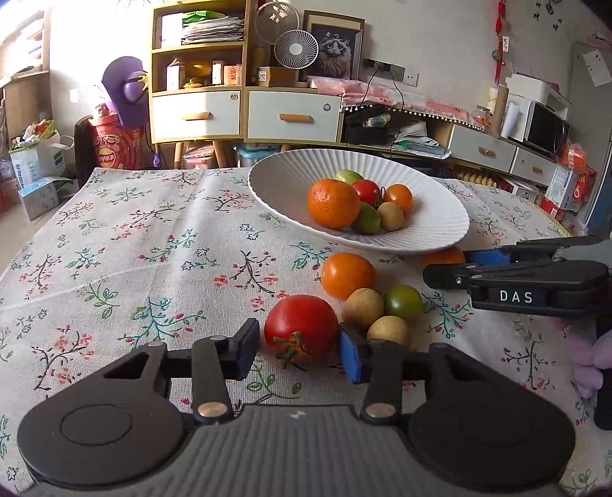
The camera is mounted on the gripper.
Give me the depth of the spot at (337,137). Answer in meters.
1.070m
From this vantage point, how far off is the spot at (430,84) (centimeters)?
116.5cm
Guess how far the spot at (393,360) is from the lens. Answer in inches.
3.4in
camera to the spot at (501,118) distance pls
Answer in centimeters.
105.0cm
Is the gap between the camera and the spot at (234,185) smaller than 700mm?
yes
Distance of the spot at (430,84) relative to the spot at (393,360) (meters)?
1.594m
